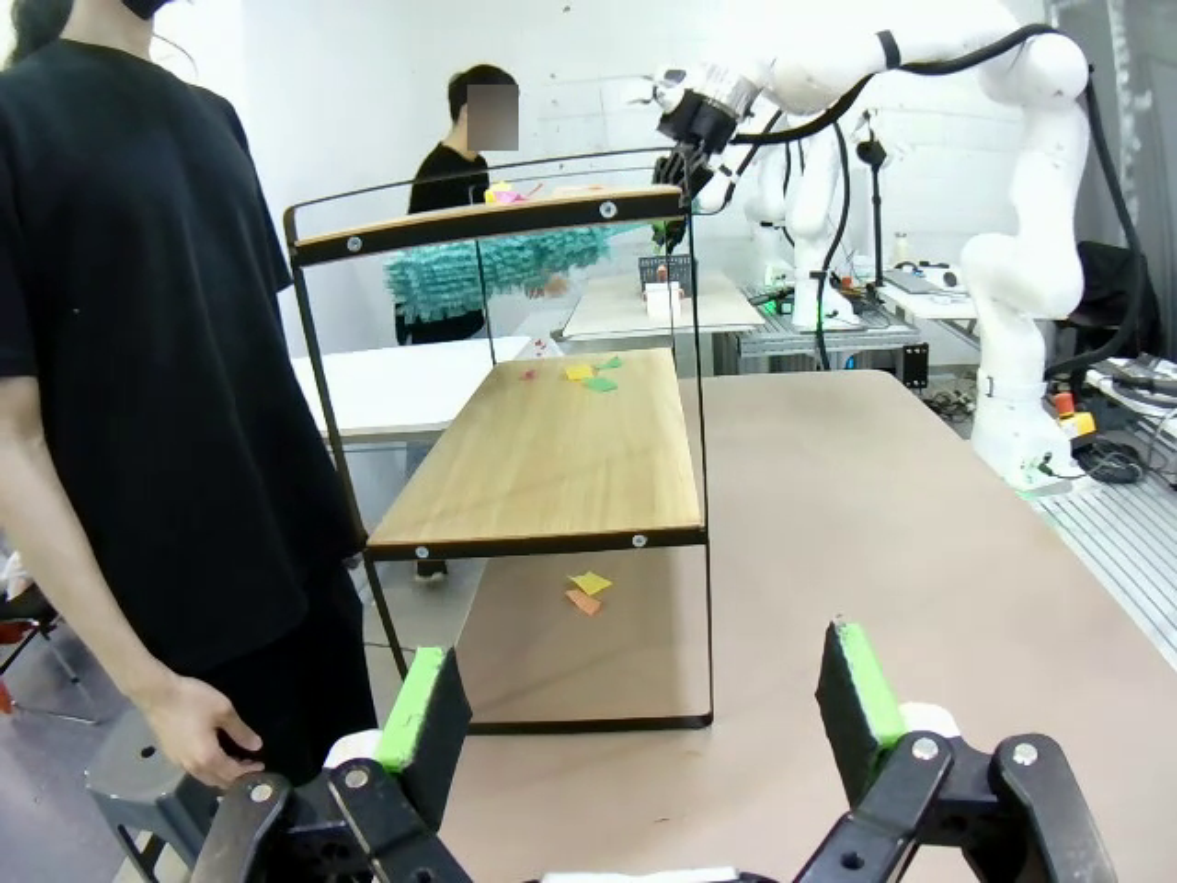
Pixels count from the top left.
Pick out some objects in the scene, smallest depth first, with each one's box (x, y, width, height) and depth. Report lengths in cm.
1. white table: [292, 337, 241, 106]; 126.3 cm
2. white table: [879, 283, 101, 65]; 186.3 cm
3. white table: [563, 274, 202, 66]; 220.0 cm

